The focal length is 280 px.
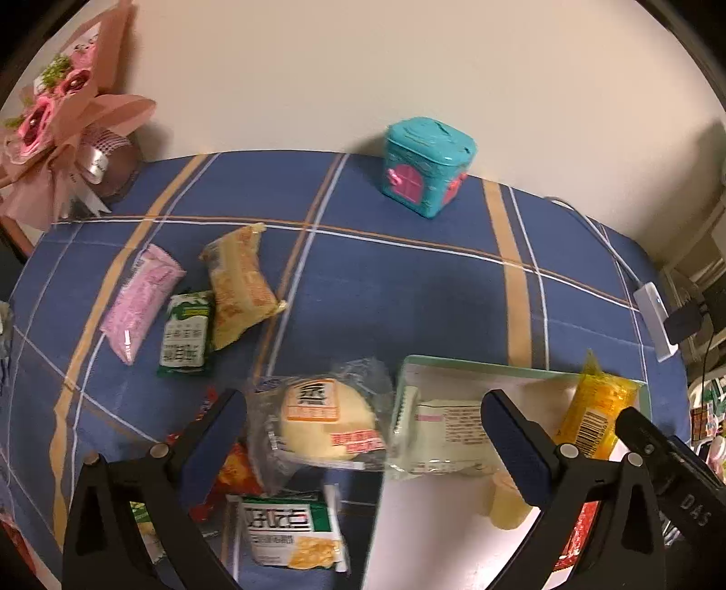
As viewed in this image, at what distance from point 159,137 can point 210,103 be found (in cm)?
12.8

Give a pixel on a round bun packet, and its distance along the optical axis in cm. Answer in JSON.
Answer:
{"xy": [324, 419], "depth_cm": 14.0}

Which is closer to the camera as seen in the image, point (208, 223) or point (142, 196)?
point (208, 223)

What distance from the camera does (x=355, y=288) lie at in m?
0.233

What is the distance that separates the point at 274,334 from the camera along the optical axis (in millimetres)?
210

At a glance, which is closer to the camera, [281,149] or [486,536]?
[486,536]

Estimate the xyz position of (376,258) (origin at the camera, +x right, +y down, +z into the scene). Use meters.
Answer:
(0.013, -0.049, 0.249)

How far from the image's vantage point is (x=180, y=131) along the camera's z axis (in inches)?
11.72

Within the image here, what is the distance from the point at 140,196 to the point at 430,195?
1.323 feet

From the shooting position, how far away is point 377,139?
315 millimetres

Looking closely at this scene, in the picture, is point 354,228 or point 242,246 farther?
point 354,228

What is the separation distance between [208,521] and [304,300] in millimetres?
197

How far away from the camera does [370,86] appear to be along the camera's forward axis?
0.823 feet

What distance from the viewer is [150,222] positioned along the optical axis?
264 millimetres

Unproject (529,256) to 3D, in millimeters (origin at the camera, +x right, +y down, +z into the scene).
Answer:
(187, -62, 267)

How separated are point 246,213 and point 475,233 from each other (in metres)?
0.249

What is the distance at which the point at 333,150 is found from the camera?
0.334 meters

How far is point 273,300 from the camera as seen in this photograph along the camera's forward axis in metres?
0.200
